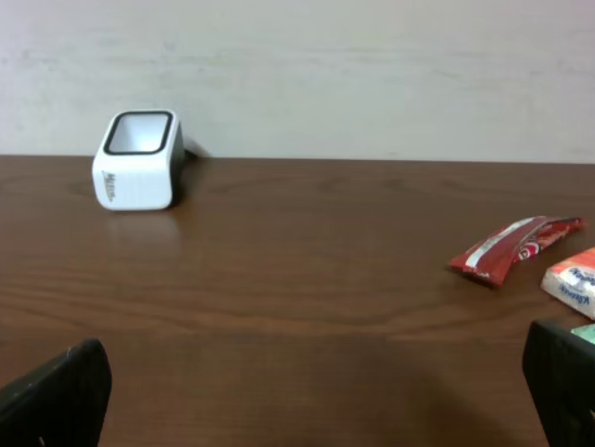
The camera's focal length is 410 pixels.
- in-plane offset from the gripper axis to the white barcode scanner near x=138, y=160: left 18.9 centimeters, then down 6.2 centimeters
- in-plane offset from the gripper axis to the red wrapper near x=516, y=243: right 19.4 centimeters, then down 10.9 centimeters
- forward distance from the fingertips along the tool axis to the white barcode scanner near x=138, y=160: 36.9 centimeters
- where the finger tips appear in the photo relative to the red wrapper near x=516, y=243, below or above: below
